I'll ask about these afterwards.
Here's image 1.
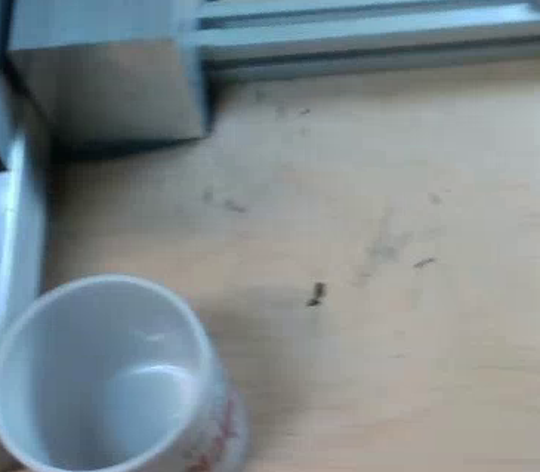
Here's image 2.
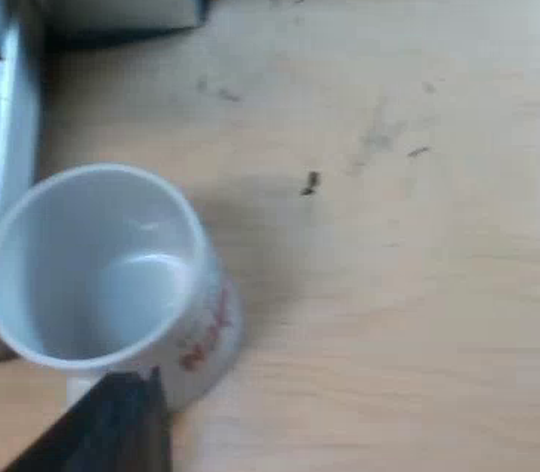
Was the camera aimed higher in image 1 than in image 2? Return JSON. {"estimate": "yes"}
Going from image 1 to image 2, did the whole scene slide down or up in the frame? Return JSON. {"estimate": "up"}
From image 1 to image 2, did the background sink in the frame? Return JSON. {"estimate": "no"}
